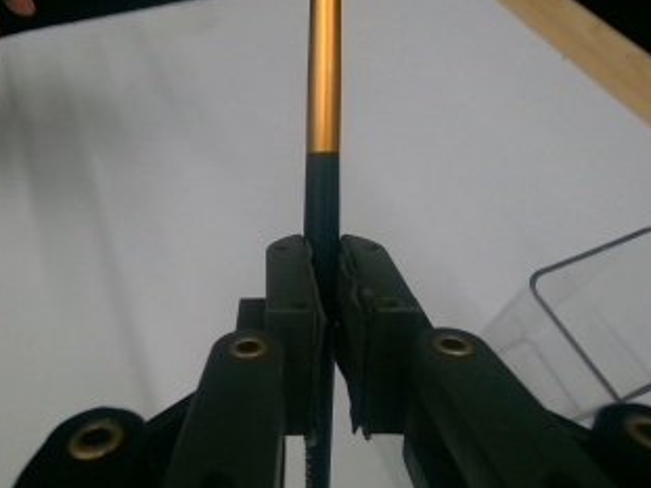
### Can you tell me whether the surface at <287, 109> or the surface at <122, 233> is closer to the camera?
A. the surface at <287, 109> B. the surface at <122, 233>
B

### Is the surface at <137, 59> more in the foreground than the surface at <101, 361>?
A. Yes B. No
B

### How do the surface at <191, 359> and the surface at <417, 319> compare, which is closer to the camera?
A. the surface at <417, 319> B. the surface at <191, 359>
A

### So how far is the surface at <191, 359> from the surface at <258, 350>?
A. 18.5 cm B. 2.5 cm C. 9.5 cm D. 4.8 cm
A

### Quick one: depth of the surface at <258, 350>?
A. 12.9 cm B. 3.1 cm C. 26.0 cm D. 6.4 cm
D

### How far is it from the surface at <137, 59> over to the surface at <287, 109>?
A. 24.6 cm B. 13.6 cm
B

